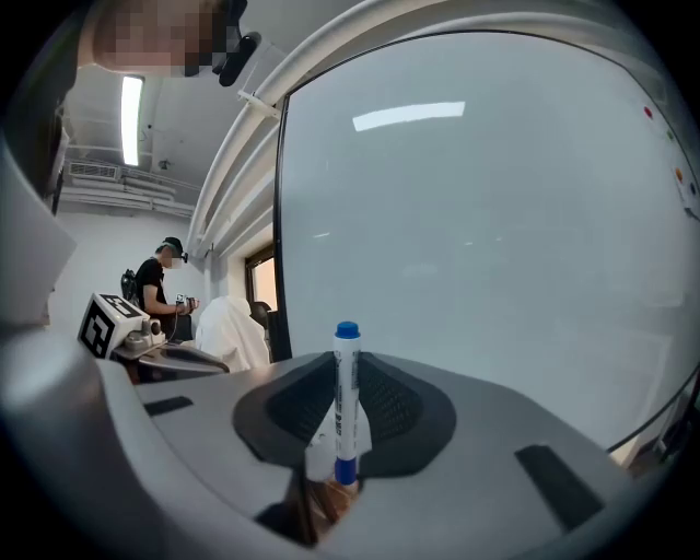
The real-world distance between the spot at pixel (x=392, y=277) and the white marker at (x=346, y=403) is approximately 13 cm.
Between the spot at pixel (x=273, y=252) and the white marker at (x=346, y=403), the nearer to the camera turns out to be the white marker at (x=346, y=403).
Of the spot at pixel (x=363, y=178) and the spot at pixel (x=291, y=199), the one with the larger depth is the spot at pixel (x=291, y=199).
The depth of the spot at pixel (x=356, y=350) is 10 cm.
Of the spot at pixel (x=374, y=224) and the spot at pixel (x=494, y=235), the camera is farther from the spot at pixel (x=374, y=224).
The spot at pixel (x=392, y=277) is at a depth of 18 cm.
